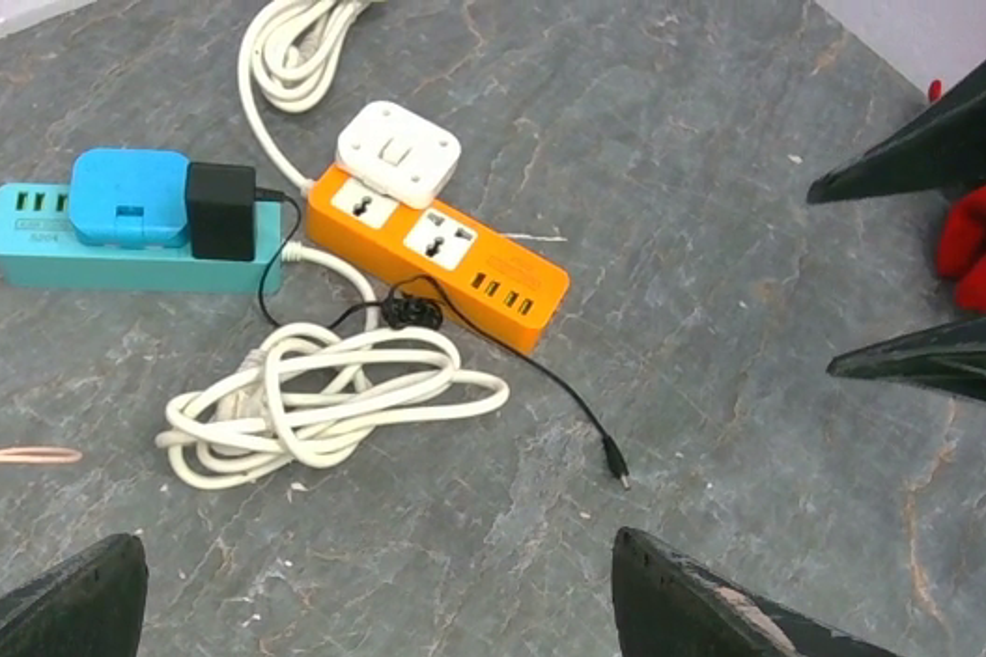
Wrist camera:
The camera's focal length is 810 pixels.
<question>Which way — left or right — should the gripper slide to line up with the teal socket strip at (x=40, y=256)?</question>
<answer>left</answer>
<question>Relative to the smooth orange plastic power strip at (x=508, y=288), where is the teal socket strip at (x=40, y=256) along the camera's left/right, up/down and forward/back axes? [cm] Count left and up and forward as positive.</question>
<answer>(+25.8, +1.2, -2.7)</answer>
